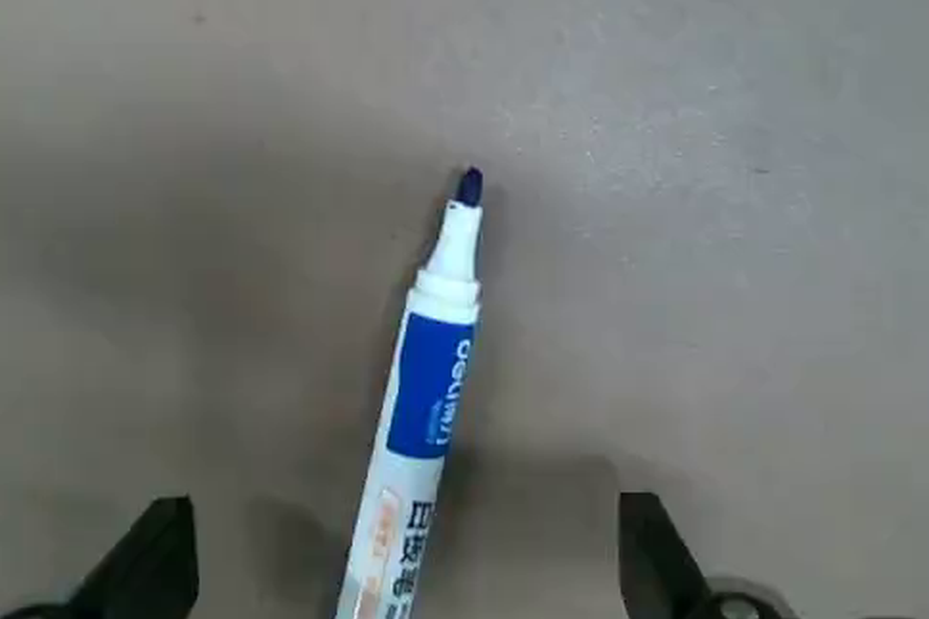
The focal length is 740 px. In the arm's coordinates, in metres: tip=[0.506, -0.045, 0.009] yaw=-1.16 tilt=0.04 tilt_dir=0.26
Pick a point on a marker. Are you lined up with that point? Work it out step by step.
Marker: at (410, 414)
Where the gripper would land: (413, 502)
Error right in the picture ≈ 0.000 m
Error up in the picture ≈ 0.022 m
Picture right, in the arm's axes = (cos(yaw), sin(yaw)) = (cos(-1.16), sin(-1.16)) = (0.399, -0.917)
Picture up, in the arm's axes = (-sin(yaw), cos(yaw)) = (0.917, 0.399)
Move = error right · picture right + error up · picture up = 0.000 · (0.399, -0.917) + 0.022 · (0.917, 0.399) = (0.020, 0.009) m
Target = tip + move = (0.506, -0.045) + (0.020, 0.009) = (0.526, -0.036) m
Length of the move = √(0.020² + 0.009²) = 0.022 m
Lined up (within 0.02 m)? 0.022 ≥ 0.02, so no
